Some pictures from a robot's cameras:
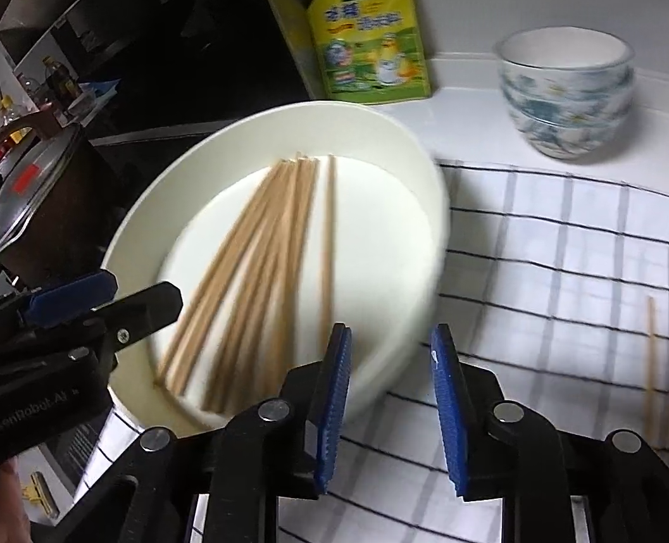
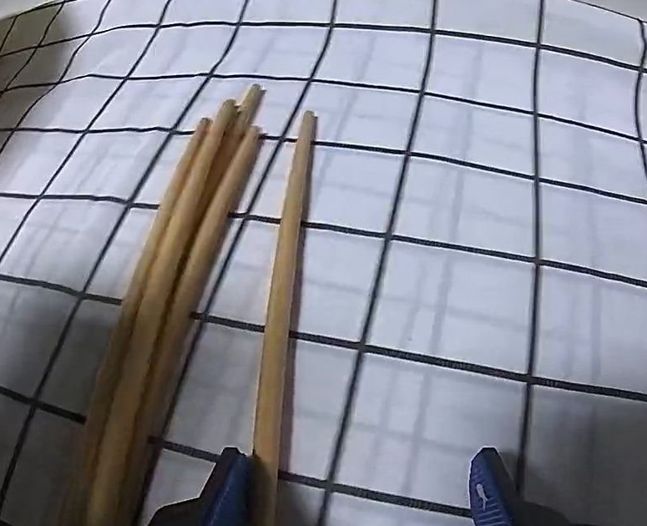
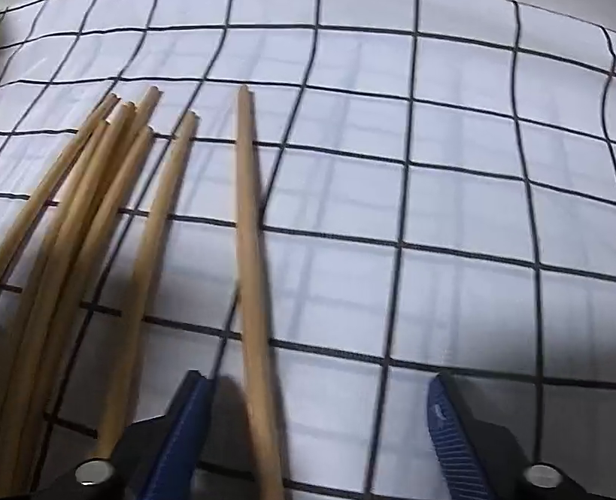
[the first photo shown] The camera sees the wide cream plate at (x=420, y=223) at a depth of eleven inches.
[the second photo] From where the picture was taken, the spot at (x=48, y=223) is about seven inches away.
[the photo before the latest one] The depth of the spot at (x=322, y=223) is six inches.
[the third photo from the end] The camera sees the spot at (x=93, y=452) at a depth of eleven inches.
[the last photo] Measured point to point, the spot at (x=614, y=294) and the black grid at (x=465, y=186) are three inches apart.
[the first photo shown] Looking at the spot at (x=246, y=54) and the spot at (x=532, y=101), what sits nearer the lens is the spot at (x=532, y=101).
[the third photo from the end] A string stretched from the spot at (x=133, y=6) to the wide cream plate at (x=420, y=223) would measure nineteen inches.
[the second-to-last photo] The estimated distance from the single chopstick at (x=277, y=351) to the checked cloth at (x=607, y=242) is four inches.
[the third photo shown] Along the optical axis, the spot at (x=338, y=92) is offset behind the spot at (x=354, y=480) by three inches.
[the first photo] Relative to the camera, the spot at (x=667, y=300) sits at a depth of eight inches.
